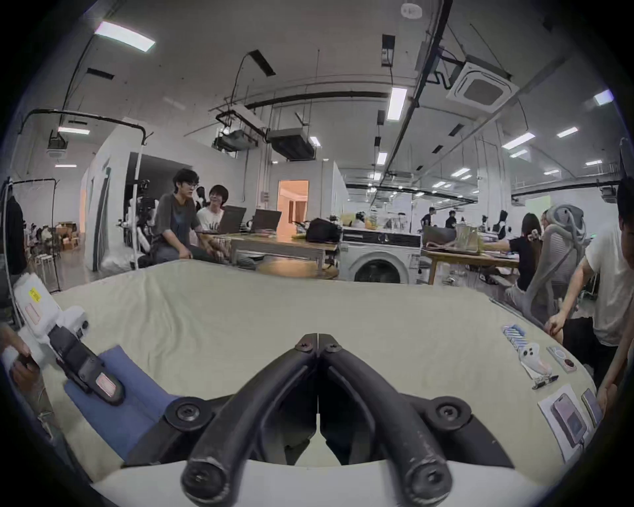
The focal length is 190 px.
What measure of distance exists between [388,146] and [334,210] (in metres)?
3.797

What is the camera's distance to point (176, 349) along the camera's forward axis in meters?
0.315

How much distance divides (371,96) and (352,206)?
5121mm

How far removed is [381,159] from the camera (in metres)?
6.119

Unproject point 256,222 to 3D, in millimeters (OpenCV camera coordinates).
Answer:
(-504, -262, 1498)

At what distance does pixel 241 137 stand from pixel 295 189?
2645mm

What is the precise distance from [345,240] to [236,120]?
18.226 feet

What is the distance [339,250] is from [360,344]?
3.083ft

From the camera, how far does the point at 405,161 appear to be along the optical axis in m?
7.197

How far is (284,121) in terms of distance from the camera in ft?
18.865

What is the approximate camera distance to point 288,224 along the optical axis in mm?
6756

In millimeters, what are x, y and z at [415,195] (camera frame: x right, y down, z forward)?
(4214, -2485, 7120)

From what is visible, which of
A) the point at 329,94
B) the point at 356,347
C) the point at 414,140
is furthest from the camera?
the point at 414,140

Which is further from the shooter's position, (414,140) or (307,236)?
(414,140)

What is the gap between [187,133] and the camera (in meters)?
3.725

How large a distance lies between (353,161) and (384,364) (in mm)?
8382

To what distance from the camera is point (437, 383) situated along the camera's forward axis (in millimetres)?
268

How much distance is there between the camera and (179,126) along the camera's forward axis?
341.5 centimetres

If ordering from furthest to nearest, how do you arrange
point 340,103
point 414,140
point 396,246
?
point 414,140 > point 340,103 > point 396,246

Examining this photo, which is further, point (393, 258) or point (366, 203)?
point (366, 203)

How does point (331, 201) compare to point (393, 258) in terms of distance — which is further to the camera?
point (331, 201)

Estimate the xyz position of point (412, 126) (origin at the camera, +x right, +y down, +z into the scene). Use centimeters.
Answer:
(365.2, -483.3, 547.9)

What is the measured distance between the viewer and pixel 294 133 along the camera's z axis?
4550 millimetres
